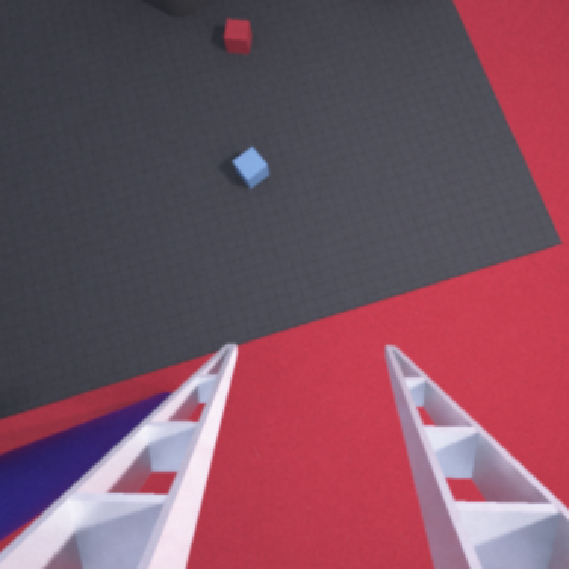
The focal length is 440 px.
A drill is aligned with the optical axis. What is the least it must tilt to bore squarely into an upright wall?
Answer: roughly 83 degrees
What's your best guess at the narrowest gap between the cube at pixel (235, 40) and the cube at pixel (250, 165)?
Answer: roughly 12 cm
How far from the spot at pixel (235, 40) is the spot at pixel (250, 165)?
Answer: roughly 14 cm
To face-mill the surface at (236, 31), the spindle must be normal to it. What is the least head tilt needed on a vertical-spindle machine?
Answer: roughly 1 degree
